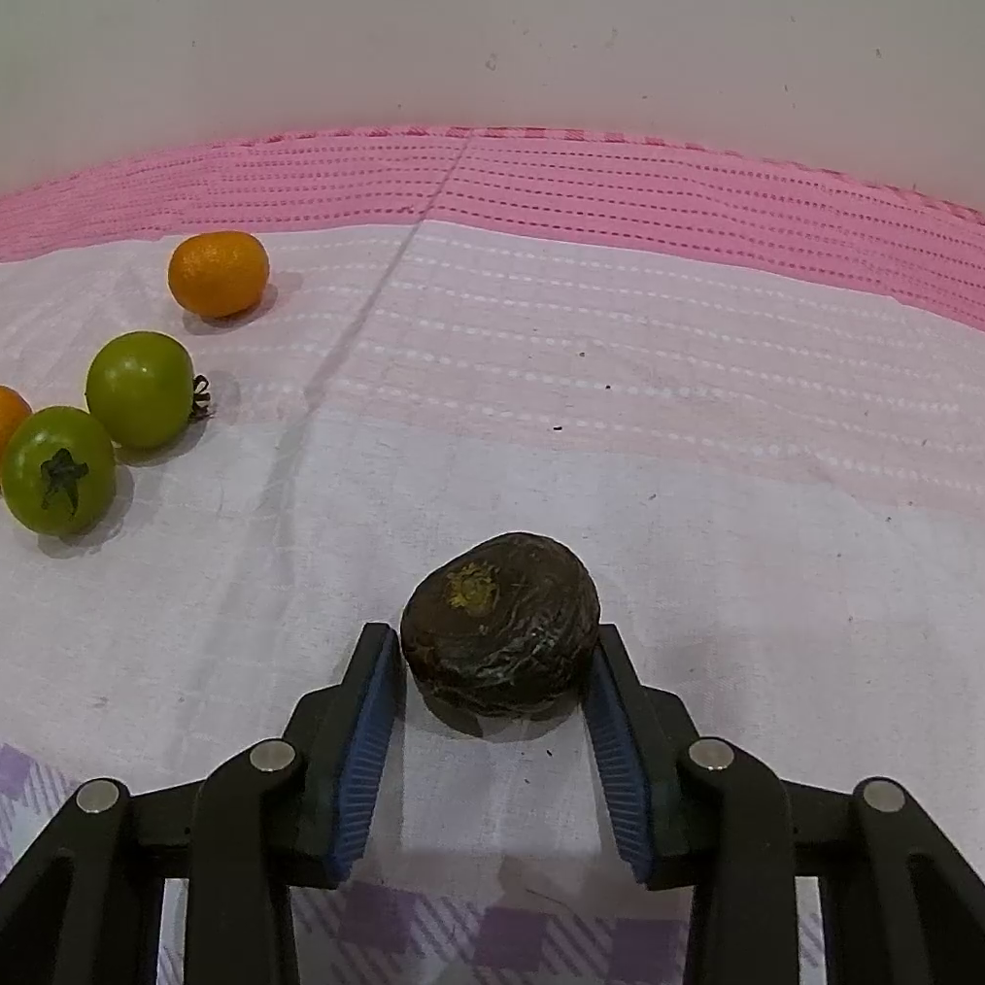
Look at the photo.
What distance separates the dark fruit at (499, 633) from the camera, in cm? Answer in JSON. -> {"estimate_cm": 10.2}
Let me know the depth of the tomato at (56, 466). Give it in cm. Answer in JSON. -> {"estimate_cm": 12.8}
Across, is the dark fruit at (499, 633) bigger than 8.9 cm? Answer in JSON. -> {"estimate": false}
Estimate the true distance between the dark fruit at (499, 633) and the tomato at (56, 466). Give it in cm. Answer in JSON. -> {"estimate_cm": 12.3}
